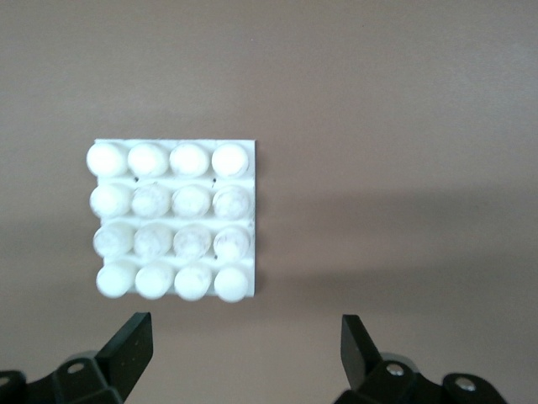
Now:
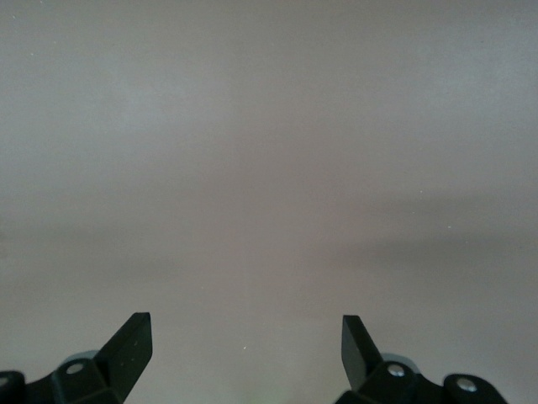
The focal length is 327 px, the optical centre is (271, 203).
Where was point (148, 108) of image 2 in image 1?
[64, 90]
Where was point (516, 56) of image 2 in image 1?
out of view
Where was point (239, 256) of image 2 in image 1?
[249, 382]
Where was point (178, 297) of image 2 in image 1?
out of view
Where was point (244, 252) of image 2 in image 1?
[259, 374]
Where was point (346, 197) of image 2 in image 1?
[470, 270]
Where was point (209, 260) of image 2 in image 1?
[191, 389]
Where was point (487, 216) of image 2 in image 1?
out of view
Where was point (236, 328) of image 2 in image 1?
out of view
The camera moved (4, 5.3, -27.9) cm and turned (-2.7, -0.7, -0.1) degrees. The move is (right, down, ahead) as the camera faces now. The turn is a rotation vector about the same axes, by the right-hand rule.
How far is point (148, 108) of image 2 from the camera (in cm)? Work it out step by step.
In image 1: (64, 90)
Lens distortion: small
Without the rotation = (64, 90) rotated by (2.7, 0.7, 0.1) degrees = (66, 73)
Parallax in x = 66 - 148 = -82 px
Pixels from centre = 66 - 271 = -205 px
Depth = (focal length * move right - pixels from centre * move ahead) / parallax = (327 * 4 - (-205) * (-27.9)) / (-82) = (1308 - 5719.5) / (-82) = -4411.5 / (-82) = 53.8 cm
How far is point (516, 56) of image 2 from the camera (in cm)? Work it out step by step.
In image 1: out of view, so can't triangulate
Depth ≈ 48.8 cm
